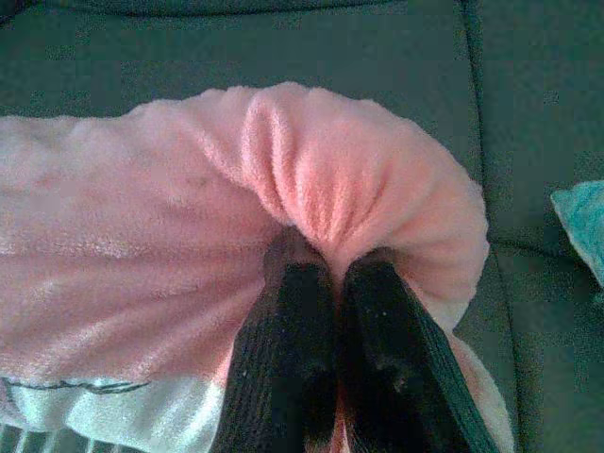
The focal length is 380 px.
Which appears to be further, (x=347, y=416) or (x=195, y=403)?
(x=195, y=403)

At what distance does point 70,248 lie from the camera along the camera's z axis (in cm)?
9.4

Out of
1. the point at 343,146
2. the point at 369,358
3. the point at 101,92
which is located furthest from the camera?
the point at 101,92

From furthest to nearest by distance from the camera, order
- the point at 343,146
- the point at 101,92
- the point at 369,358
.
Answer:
the point at 101,92 > the point at 343,146 > the point at 369,358

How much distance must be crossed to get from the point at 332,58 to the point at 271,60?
0.057m

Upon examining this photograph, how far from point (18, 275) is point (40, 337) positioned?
0.051 ft

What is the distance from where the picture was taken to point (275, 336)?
0.205 feet

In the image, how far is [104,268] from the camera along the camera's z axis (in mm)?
95

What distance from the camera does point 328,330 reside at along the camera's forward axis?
2.49 inches

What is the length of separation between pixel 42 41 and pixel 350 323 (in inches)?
18.92

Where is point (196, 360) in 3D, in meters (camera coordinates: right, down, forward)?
(-0.027, 0.035, 0.096)

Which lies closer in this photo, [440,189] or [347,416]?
[347,416]

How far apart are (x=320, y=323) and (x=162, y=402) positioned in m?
0.059

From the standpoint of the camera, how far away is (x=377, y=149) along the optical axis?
0.087 m

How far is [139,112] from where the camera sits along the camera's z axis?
0.115 m

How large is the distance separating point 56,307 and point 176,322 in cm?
2.8

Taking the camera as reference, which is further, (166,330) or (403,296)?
(166,330)

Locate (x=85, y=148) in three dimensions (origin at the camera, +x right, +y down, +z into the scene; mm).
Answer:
(-62, -21, 109)

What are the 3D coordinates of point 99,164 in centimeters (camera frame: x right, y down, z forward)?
(-5.5, -1.5, 10.3)

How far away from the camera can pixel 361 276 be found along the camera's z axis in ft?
0.244

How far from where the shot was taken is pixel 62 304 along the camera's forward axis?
9.1 centimetres

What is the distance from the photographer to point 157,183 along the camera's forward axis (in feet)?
0.325
